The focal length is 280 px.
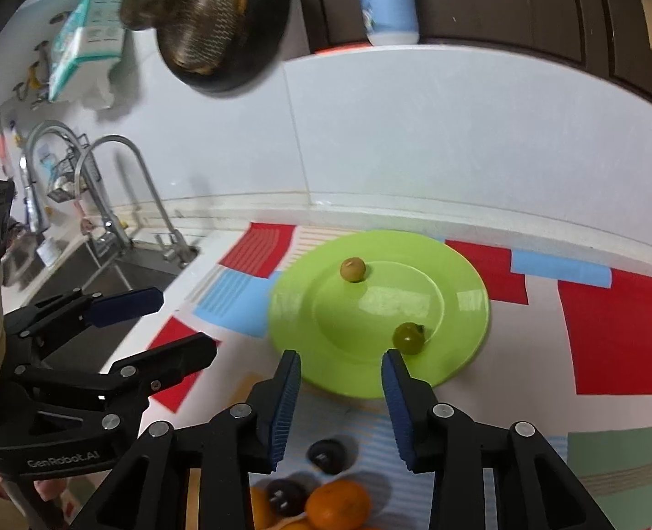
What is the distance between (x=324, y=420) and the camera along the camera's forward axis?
0.20 m

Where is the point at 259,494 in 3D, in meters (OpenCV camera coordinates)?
(-0.047, 0.151, 0.138)

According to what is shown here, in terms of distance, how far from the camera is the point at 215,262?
0.40 meters

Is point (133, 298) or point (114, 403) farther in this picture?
point (133, 298)

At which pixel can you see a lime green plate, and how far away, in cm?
[383,296], 28.5 cm

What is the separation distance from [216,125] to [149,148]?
20.6 centimetres

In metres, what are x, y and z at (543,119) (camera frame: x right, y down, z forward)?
(0.219, -0.155, 0.197)

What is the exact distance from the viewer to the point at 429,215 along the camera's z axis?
0.33 metres

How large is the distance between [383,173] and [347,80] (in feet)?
0.40

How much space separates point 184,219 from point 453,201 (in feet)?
1.58

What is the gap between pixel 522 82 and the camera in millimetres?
185

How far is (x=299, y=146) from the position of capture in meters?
0.34

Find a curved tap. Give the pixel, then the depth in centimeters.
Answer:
[153, 189], 36.6 centimeters

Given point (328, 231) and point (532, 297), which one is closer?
point (532, 297)

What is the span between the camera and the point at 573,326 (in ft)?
0.67

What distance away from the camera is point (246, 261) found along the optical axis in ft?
1.24

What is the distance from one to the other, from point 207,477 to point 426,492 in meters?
0.17

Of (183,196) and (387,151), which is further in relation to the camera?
(183,196)

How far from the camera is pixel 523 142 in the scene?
0.23 metres
